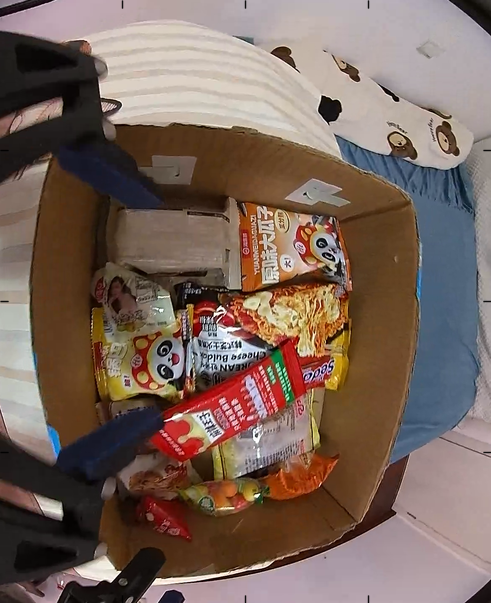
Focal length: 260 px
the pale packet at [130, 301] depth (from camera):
17.9 cm
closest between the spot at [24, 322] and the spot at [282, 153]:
the spot at [282, 153]
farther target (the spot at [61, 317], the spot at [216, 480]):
the spot at [216, 480]
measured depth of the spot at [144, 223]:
18.7 cm
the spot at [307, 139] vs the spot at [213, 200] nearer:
the spot at [213, 200]
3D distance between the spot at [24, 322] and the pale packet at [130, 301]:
13.1 cm
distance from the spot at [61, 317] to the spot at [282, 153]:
18.0 cm
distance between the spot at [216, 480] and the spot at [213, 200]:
26.8 cm
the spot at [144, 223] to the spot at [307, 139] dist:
23.2 cm
